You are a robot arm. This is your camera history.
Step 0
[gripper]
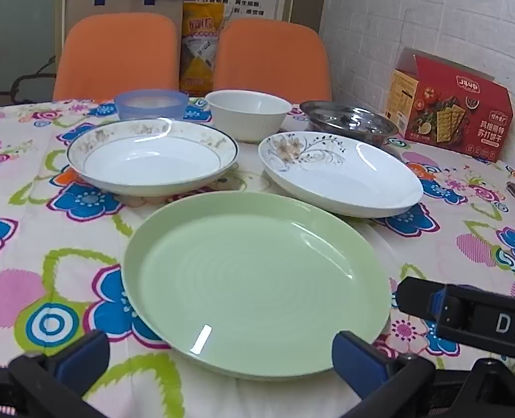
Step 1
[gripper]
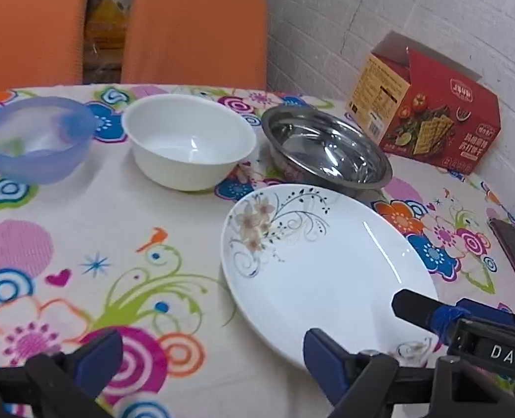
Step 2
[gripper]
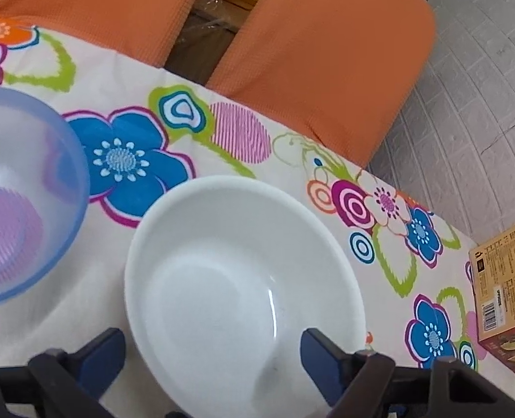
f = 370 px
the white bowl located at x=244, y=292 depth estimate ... 0.189 m
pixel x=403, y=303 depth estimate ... 0.273 m
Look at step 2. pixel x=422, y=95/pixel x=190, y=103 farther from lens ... pixel x=422, y=95
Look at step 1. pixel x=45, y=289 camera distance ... 0.200 m
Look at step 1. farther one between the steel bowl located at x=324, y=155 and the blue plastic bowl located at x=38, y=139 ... the steel bowl
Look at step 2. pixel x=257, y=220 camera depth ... 0.177 m
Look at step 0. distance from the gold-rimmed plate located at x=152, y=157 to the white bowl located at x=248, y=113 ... 0.123 m
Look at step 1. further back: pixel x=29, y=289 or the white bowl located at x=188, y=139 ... the white bowl located at x=188, y=139
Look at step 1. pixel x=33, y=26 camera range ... 0.605 m
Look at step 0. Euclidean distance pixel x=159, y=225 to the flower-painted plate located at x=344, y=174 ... 0.243 m
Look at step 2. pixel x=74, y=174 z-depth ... 0.134 m
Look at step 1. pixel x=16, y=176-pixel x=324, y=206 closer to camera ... pixel x=16, y=176
